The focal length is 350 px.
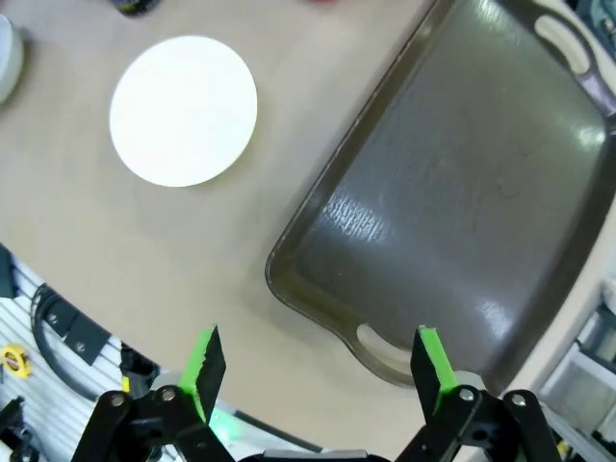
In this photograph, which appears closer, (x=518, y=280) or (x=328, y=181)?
(x=328, y=181)

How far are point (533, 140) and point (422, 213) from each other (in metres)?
0.145

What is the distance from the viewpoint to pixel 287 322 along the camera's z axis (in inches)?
12.03

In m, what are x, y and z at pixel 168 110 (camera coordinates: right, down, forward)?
(-0.103, -0.092, 0.224)

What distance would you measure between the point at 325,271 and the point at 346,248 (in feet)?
0.087

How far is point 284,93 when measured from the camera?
0.892 feet

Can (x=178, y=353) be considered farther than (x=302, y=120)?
Yes

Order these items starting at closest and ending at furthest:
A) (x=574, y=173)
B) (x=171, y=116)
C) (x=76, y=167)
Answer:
(x=171, y=116) < (x=76, y=167) < (x=574, y=173)

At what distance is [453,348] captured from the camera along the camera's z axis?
320 millimetres

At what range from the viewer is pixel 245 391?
31.6 cm

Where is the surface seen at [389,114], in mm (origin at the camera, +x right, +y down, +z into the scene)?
(64, -105, 277)

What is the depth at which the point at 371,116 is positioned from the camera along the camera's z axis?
27.4 cm

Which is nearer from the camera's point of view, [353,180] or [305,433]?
[353,180]

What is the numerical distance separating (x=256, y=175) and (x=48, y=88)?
23.6 centimetres

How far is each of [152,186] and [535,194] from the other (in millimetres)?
360

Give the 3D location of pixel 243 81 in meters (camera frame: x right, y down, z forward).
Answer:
(-0.049, -0.111, 0.227)

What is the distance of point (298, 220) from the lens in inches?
10.75

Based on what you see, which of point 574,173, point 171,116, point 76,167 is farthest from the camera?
point 574,173

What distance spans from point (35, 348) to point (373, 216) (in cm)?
57.5

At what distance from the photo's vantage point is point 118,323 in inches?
11.60

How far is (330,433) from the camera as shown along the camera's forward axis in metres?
0.331

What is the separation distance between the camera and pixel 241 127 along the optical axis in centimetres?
23.4

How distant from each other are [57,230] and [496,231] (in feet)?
1.384
